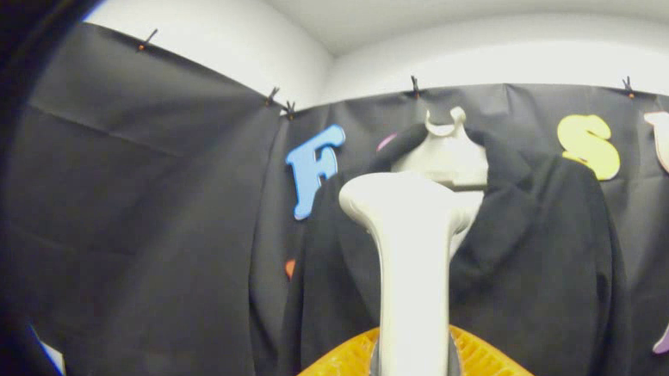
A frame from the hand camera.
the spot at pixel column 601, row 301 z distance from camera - 14.6 centimetres
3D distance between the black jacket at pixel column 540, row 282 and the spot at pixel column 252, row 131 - 110.6 centimetres
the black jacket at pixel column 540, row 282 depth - 18.9 centimetres
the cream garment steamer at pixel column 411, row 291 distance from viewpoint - 11.0 centimetres
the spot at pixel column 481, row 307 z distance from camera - 20.7 centimetres
